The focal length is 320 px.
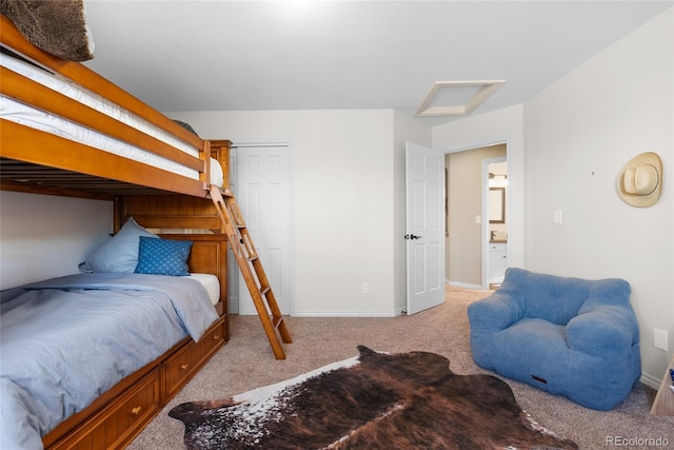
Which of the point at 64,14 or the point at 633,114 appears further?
the point at 633,114

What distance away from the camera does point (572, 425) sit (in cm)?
169

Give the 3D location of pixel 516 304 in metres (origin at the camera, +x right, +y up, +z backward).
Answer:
(1.39, -0.61, -2.50)

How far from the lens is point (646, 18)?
6.90 feet

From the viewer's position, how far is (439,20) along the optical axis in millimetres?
2094

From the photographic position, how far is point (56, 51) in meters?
1.13

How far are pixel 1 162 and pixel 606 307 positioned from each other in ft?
11.0

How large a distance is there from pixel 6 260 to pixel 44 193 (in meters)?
0.51

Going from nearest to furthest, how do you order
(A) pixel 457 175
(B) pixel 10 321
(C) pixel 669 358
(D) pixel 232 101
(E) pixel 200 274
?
(B) pixel 10 321 → (C) pixel 669 358 → (E) pixel 200 274 → (D) pixel 232 101 → (A) pixel 457 175

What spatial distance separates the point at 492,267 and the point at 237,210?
13.8 feet

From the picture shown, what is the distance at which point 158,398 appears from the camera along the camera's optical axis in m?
1.87

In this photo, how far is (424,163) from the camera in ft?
13.0

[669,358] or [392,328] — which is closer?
[669,358]

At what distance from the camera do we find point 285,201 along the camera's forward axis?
150 inches

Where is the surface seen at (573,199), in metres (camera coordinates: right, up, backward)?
(2.04, 0.22, -2.80)

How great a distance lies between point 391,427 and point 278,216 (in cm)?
262

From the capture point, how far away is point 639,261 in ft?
7.25

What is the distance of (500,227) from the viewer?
5.69 m

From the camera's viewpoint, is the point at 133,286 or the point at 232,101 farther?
the point at 232,101

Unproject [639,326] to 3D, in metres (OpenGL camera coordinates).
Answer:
(2.06, -0.69, -2.21)

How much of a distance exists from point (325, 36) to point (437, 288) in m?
3.17

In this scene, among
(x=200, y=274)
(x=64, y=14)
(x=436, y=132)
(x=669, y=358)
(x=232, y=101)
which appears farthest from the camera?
(x=436, y=132)

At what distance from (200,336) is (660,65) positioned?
3447mm
